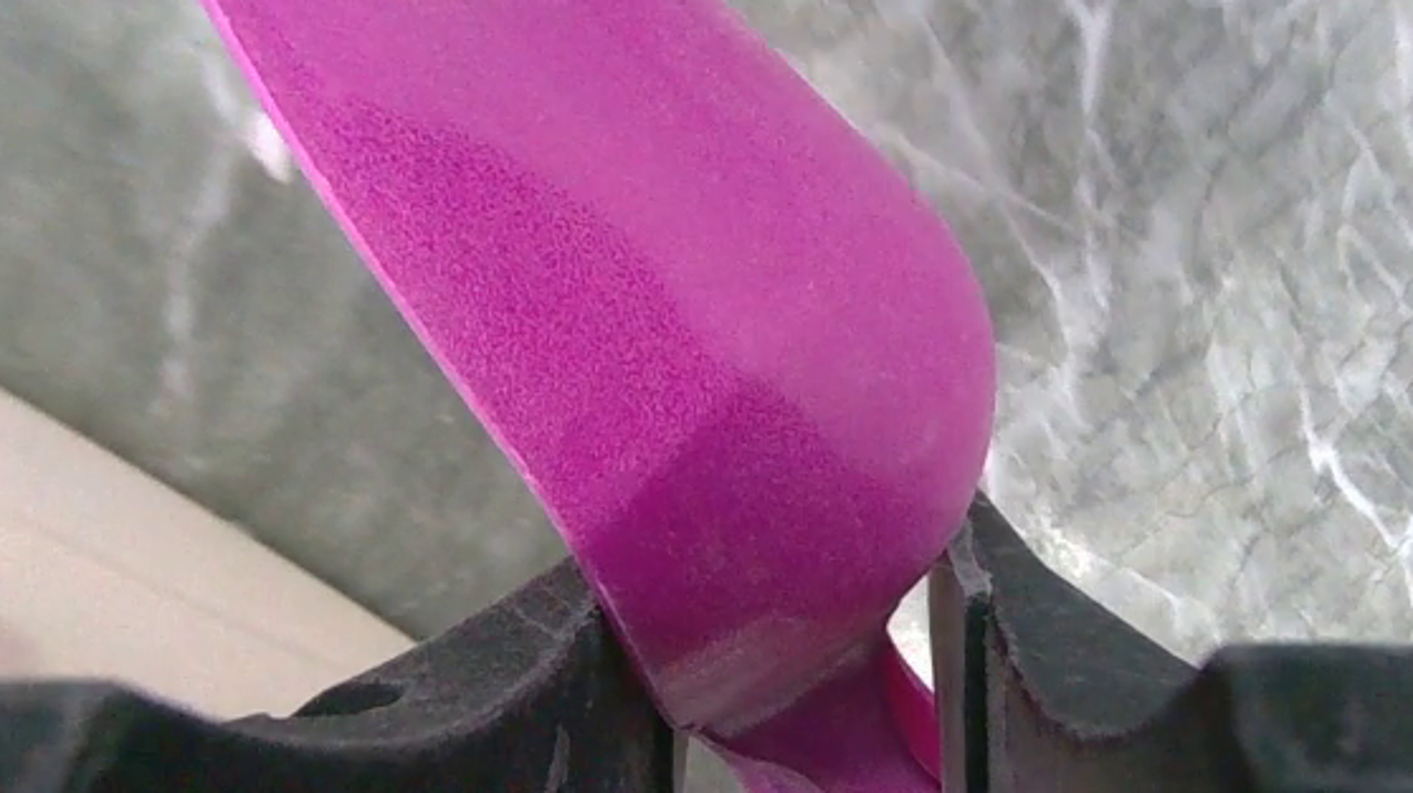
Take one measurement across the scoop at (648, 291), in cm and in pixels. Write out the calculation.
Physical size ≈ 4.3 cm
Endpoints: (474, 408), (866, 147)
Size in the image = sqrt((866 - 474)^2 + (408 - 147)^2) = 471 px
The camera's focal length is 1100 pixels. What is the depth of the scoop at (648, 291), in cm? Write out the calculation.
Depth = focal length * physical size / size in the image = 1100 * 4.3 / 471 = 10.0 cm
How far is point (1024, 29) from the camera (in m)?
0.171
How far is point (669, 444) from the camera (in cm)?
9.7
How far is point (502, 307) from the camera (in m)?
0.092
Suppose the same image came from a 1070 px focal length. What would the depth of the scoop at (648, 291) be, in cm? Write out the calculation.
Depth = focal length * physical size / size in the image = 1070 * 4.3 / 471 = 9.8 cm
